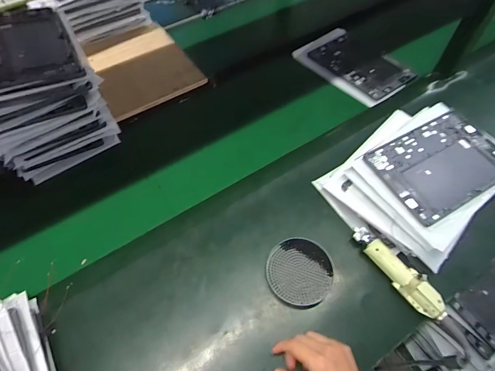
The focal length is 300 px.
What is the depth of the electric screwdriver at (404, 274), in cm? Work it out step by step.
Opposite edges: (354, 228), (444, 317)
Actual size parallel to the image plane ≈ 21.5 cm
Size in the image = √((444 − 354)² + (317 − 228)²) = 127 px
Depth = focal length × actual size ÷ size in the image = 300 × 21.5 ÷ 127 = 50.8 cm
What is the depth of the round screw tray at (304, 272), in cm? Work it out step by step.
Opposite edges: (298, 237), (298, 307)
Actual size parallel to the image plane ≈ 12.2 cm
Size in the image = 307 − 237 = 70 px
Depth = focal length × actual size ÷ size in the image = 300 × 12.2 ÷ 70 = 52.3 cm
